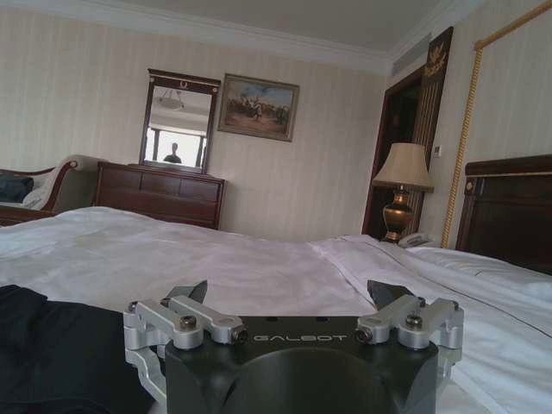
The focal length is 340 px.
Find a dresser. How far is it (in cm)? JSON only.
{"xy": [166, 194], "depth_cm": 313.3}
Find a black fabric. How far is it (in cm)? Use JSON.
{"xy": [15, 187], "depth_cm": 298.5}
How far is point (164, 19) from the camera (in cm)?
346.9
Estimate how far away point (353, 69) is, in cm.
366.2
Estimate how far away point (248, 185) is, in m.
3.673
